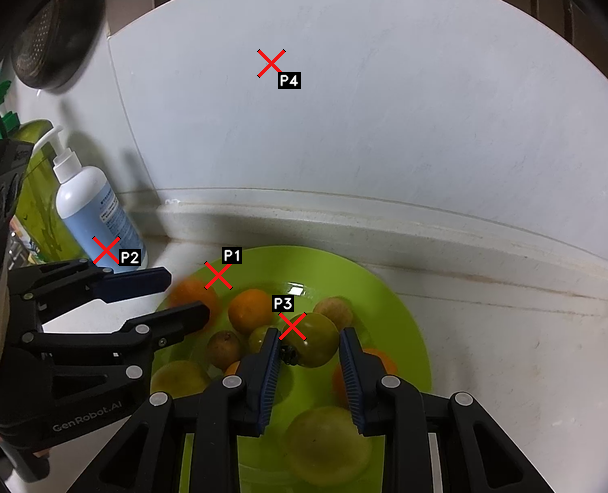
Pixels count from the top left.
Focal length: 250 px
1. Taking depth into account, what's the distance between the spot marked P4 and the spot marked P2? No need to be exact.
21cm
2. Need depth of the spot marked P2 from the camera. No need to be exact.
18cm
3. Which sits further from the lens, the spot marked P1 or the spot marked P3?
The spot marked P1
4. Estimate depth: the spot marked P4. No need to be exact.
13cm
